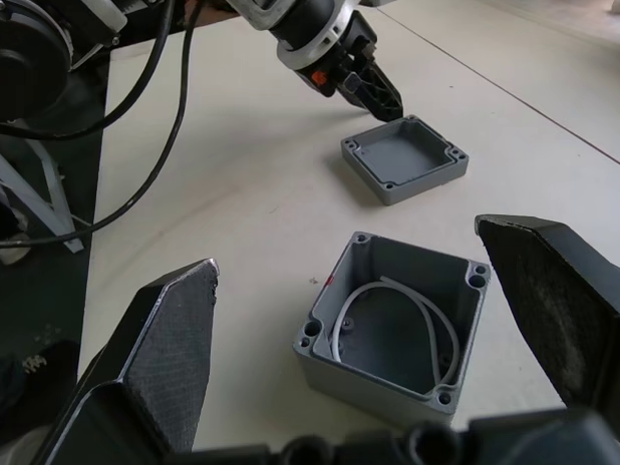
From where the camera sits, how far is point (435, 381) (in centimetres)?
19.6

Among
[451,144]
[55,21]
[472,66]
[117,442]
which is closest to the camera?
[117,442]

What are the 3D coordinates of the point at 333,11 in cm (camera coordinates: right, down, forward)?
(1.7, -16.0, 28.3)

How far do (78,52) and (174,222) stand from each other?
0.133 m

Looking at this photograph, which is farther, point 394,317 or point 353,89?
point 353,89

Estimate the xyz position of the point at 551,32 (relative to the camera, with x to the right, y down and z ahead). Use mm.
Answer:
(298, -247, 477)

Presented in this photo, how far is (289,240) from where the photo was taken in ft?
0.937

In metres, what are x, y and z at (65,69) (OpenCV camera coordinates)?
(-0.145, -0.097, 0.231)

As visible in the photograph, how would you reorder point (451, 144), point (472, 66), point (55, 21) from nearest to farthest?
point (55, 21)
point (451, 144)
point (472, 66)

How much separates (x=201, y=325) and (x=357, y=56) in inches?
11.04

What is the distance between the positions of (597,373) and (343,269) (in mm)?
160

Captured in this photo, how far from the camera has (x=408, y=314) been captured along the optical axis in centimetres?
23.1

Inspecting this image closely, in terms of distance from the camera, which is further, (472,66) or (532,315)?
(472,66)

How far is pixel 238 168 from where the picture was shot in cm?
35.2

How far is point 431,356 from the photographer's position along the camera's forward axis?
0.208m

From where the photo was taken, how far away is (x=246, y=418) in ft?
0.662

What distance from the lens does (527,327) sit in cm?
8.1

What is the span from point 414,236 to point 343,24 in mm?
163

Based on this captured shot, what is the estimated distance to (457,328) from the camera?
0.213 metres

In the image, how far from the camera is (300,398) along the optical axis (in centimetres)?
21.0

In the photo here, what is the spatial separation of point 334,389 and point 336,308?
44 mm

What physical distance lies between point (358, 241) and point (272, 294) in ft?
0.226

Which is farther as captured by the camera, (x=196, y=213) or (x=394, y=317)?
(x=196, y=213)
